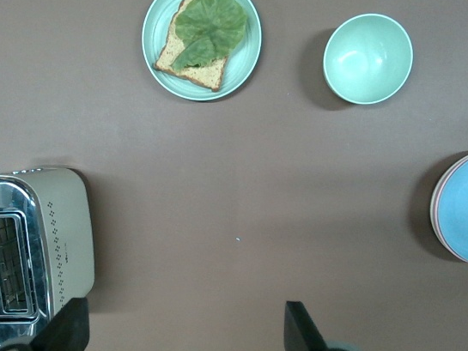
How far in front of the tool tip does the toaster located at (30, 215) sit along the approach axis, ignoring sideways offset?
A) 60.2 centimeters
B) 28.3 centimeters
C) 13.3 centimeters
B
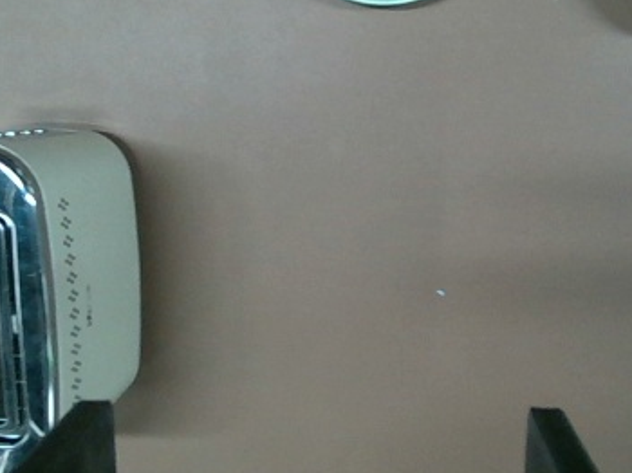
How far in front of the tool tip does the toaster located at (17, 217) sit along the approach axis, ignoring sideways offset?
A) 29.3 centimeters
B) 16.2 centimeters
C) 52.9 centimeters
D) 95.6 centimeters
A
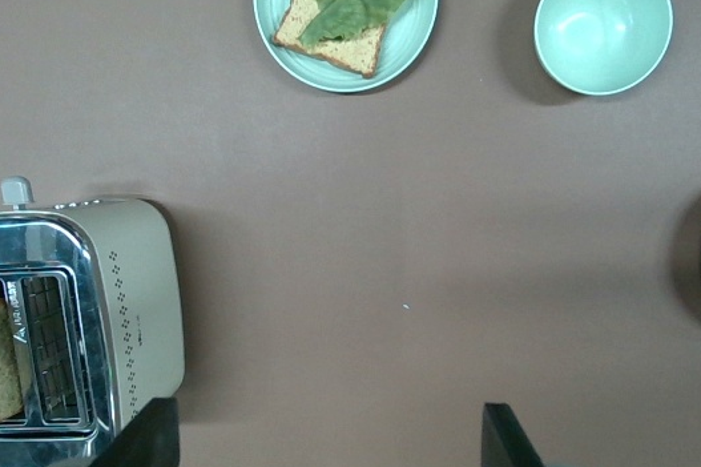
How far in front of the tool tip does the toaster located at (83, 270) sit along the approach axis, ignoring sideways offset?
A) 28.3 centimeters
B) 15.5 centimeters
A
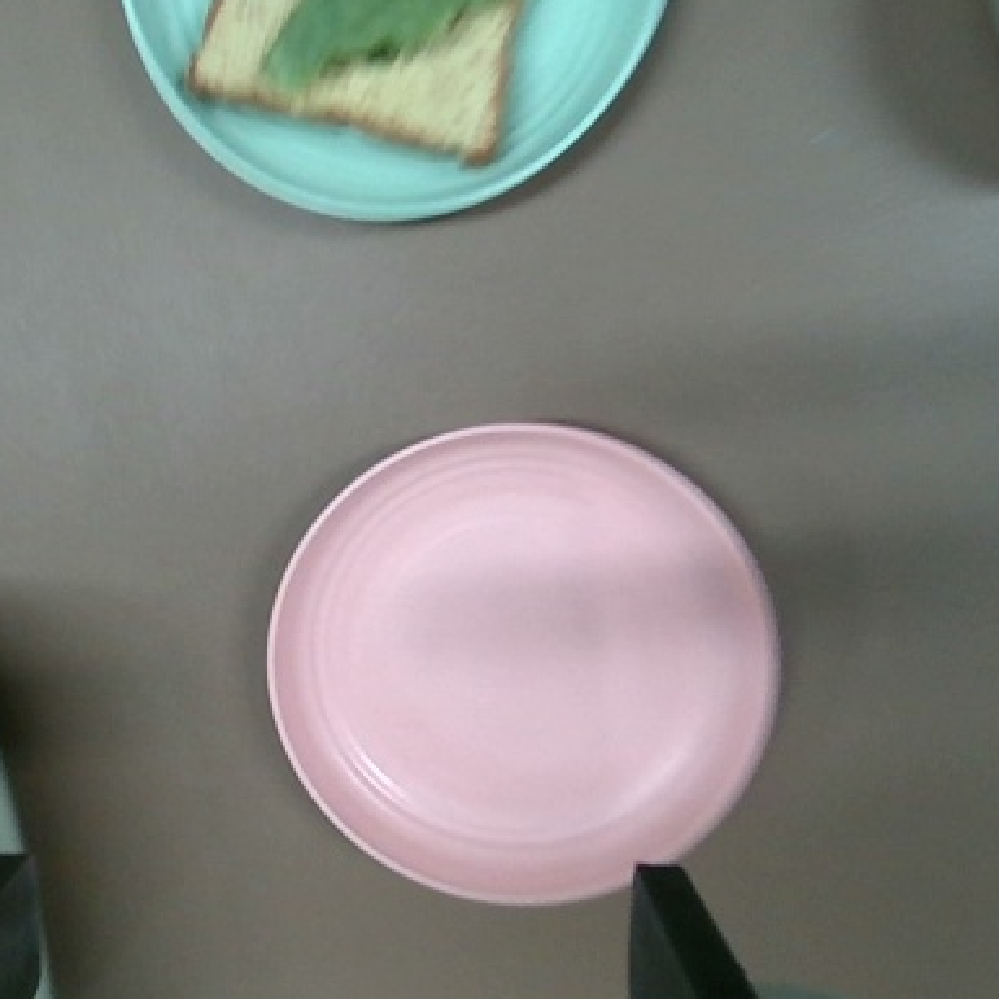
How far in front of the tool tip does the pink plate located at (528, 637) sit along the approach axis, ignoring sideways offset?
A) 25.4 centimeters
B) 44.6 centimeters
A
